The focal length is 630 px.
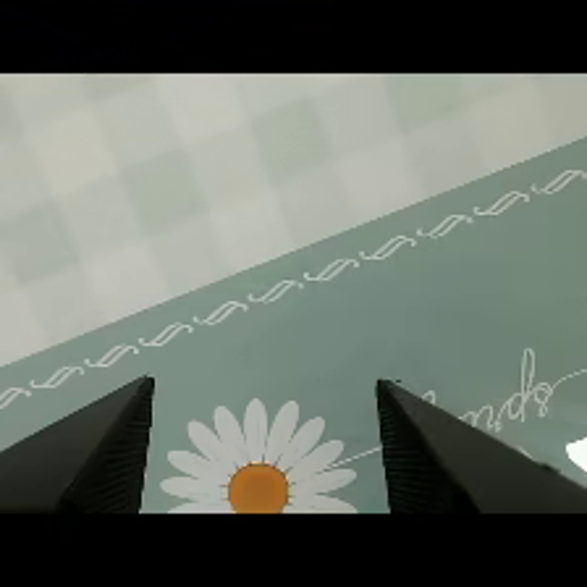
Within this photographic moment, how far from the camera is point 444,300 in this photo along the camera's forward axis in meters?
0.375

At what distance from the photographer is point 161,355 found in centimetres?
37.5

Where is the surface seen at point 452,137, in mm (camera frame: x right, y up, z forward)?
(102, 95, 360)

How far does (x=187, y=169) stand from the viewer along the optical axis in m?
0.357

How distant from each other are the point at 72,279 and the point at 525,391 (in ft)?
0.920

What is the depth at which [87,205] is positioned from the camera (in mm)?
359

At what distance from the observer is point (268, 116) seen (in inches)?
13.94

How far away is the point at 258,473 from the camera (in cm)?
38.8

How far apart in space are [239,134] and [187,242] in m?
0.068

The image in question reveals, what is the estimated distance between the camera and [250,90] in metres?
0.351

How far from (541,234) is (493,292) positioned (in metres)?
0.043

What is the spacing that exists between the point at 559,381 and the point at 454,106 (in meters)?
0.178

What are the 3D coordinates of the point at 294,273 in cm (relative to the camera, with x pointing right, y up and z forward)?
(1.3, 1.7, 37.0)

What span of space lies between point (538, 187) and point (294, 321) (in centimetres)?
16.2

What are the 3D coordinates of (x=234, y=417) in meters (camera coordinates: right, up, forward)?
(-0.023, -0.069, 0.382)

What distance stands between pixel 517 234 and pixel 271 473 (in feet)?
0.676

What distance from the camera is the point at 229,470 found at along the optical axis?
387mm

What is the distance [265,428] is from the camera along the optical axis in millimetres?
384
